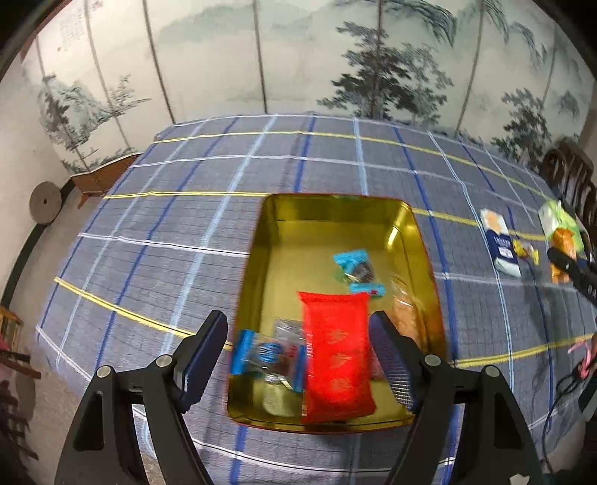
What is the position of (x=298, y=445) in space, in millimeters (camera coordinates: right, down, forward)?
(0, 179, 144)

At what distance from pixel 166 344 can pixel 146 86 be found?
4.218 ft

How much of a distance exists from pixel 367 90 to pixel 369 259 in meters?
0.912

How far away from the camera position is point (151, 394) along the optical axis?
0.050 m

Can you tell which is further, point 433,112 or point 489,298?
point 433,112

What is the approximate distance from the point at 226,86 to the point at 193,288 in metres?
1.034

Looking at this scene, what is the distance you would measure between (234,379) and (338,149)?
415 millimetres

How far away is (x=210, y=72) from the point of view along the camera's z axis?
797 millimetres

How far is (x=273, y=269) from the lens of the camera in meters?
0.259

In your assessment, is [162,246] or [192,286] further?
[162,246]

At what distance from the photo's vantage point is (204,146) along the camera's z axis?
46.0cm

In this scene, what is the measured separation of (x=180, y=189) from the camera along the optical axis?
0.366 m

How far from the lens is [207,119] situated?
57.4cm

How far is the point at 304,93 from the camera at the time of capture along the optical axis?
0.889 m

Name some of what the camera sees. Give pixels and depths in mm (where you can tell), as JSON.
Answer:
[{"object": "small yellow candy", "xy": [526, 252]}, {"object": "gold tin box", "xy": [284, 239], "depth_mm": 285}, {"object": "blue-and-white packet", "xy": [502, 242]}, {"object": "red packet", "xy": [336, 347], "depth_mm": 163}]

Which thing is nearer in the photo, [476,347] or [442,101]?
[476,347]

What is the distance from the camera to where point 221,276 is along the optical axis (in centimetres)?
25.6

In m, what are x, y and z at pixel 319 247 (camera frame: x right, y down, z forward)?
(0.025, 0.006, 0.275)
